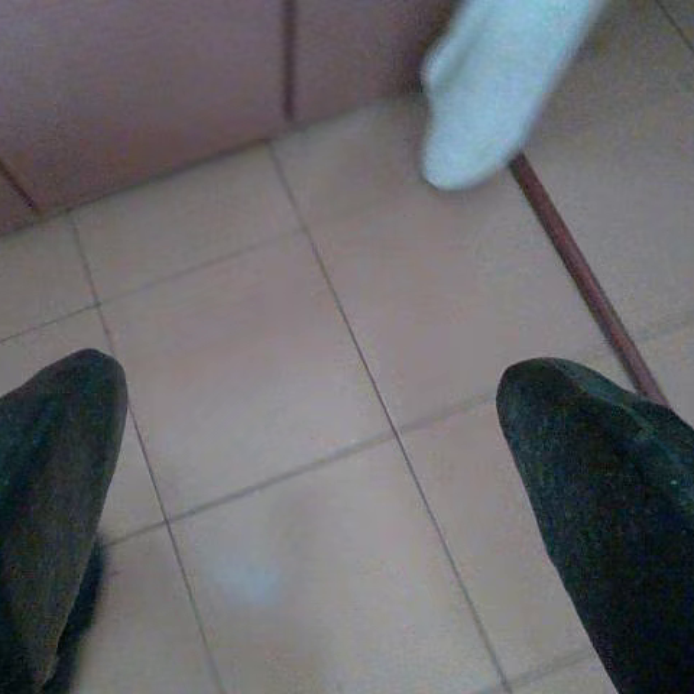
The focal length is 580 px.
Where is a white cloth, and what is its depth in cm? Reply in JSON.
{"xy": [498, 86], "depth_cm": 63.5}
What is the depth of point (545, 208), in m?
0.758
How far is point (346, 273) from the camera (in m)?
0.765
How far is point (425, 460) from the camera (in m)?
0.693
